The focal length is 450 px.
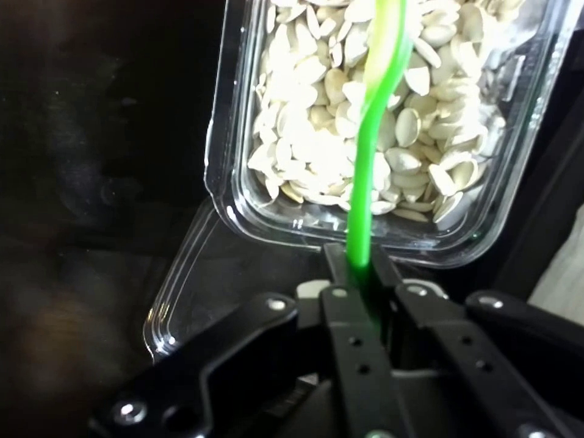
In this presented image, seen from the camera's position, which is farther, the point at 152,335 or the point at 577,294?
the point at 152,335

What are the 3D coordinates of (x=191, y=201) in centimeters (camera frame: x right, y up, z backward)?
(-5.9, 1.0, -26.1)

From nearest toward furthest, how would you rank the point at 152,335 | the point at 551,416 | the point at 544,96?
the point at 551,416
the point at 544,96
the point at 152,335

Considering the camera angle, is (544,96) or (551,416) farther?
(544,96)

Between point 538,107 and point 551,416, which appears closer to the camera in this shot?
point 551,416

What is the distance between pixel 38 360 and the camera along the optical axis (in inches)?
10.99

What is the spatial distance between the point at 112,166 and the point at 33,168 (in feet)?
0.139

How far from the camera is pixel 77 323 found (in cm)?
27.5

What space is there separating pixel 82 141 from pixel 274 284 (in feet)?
0.456

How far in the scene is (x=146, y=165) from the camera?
0.820 ft

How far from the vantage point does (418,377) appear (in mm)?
97

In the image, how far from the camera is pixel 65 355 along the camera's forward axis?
0.281 meters

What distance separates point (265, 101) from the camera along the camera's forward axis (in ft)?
0.699

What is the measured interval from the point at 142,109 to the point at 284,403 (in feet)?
0.592

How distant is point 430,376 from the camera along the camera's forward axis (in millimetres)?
97

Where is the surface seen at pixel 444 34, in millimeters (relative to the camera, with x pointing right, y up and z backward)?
(68, 83, -204)

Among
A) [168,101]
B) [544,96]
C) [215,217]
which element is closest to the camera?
[544,96]

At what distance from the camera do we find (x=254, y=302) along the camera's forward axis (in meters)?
0.121

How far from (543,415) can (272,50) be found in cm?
17.7

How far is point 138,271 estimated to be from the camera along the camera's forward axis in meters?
0.270

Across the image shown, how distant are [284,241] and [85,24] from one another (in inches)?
5.86

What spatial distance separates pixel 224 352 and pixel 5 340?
0.792ft

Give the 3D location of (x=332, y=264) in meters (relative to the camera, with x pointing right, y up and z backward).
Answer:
(0.014, -0.015, -0.152)
